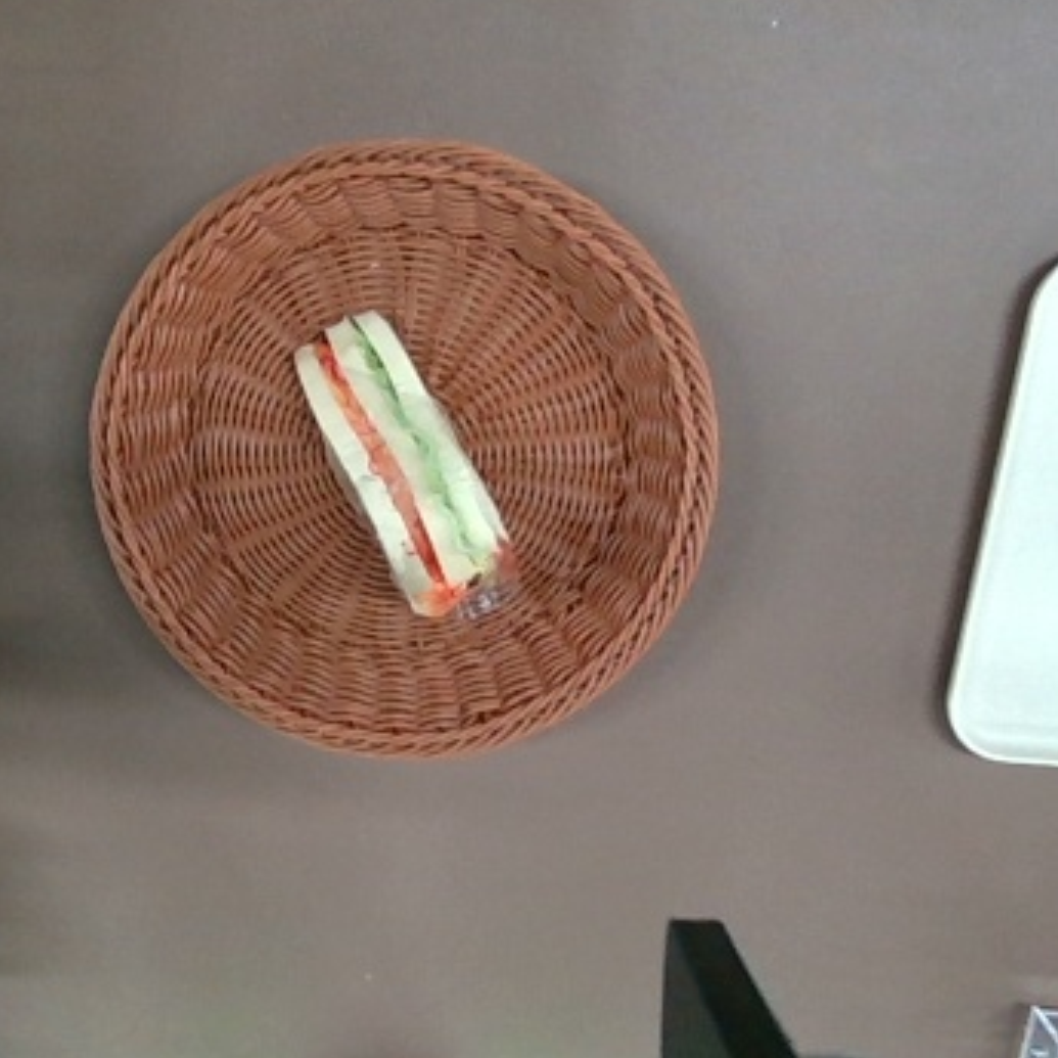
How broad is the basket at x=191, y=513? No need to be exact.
0.30 m
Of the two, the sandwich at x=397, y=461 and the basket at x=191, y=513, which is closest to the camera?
the sandwich
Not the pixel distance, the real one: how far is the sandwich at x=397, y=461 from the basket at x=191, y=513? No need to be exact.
0.14 m
